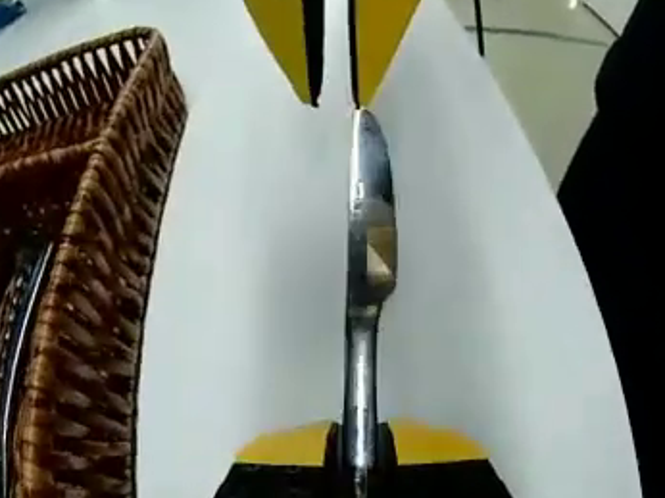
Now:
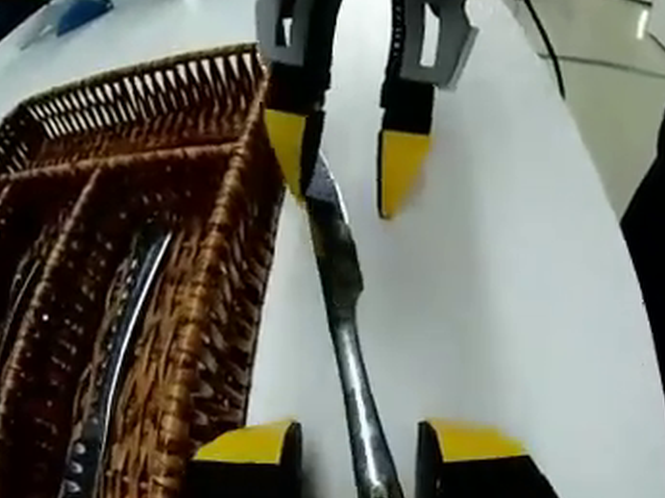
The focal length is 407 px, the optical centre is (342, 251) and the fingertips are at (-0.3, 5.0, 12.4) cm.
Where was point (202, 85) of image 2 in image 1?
[88, 80]
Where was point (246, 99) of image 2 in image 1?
[122, 89]
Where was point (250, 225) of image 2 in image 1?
[119, 231]
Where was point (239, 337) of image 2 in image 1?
[116, 360]
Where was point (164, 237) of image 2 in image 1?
[46, 250]
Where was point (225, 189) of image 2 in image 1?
[81, 192]
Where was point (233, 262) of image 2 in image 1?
[97, 276]
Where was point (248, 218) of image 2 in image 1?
[115, 222]
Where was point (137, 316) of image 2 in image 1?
[22, 339]
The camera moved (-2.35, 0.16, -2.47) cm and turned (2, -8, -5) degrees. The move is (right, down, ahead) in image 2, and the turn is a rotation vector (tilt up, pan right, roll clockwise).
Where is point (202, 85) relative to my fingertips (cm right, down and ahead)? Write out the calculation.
In image 1: (88, 80)
Lens distortion: too large to triangulate
Depth ≈ 24.3 cm
Right of the camera ≈ -9.3 cm
Down from the camera ≈ -11.0 cm
From the fingertips = (right, down, depth) - fingertips = (-9.3, -11.0, 24.3) - (-0.3, 5.0, 12.4) = (-9.0, -16.0, 11.9) cm
Would the fingertips close on that exact spot? no
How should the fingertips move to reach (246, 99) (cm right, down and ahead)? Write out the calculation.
In image 1: (122, 89)
Lens distortion: too large to triangulate
Depth ≈ 24.8 cm
Right of the camera ≈ -6.3 cm
Down from the camera ≈ -10.0 cm
From the fingertips = (right, down, depth) - fingertips = (-6.3, -10.0, 24.8) - (-0.3, 5.0, 12.4) = (-6.0, -15.0, 12.4) cm
Would the fingertips close on that exact spot? no
